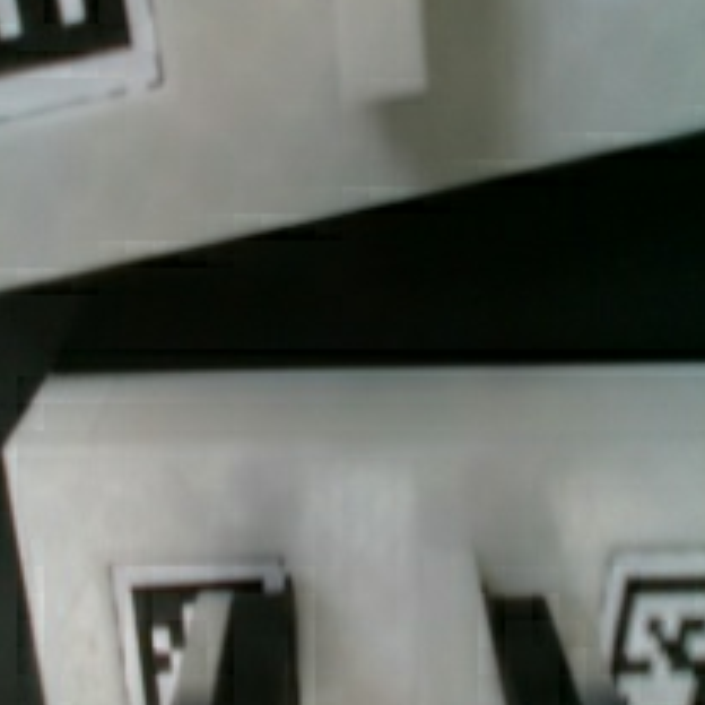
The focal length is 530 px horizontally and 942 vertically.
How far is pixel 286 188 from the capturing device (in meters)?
0.067

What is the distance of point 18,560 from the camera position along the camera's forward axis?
94 mm

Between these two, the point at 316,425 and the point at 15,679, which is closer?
the point at 316,425

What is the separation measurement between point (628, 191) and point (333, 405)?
47 mm

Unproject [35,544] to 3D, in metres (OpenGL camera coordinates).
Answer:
(-0.044, -0.015, -0.074)

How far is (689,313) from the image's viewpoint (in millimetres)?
84

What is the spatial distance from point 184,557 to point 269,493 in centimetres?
1.3

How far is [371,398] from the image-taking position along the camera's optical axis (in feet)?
0.247

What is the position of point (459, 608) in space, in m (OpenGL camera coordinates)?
(0.015, -0.020, -0.076)

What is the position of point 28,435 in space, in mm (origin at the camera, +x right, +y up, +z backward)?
(-44, -6, -72)

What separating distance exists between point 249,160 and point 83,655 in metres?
0.048

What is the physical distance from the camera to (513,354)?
0.282ft

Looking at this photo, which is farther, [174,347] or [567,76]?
[174,347]

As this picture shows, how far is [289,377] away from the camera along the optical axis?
8.3cm

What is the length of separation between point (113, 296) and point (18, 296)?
0.047 ft

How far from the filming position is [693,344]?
0.280 ft

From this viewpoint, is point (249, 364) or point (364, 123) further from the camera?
point (249, 364)

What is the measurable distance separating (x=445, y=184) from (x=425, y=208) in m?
0.013

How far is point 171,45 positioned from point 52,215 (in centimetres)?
2.0

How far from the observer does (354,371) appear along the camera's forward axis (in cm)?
8.5

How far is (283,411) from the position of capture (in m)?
0.073
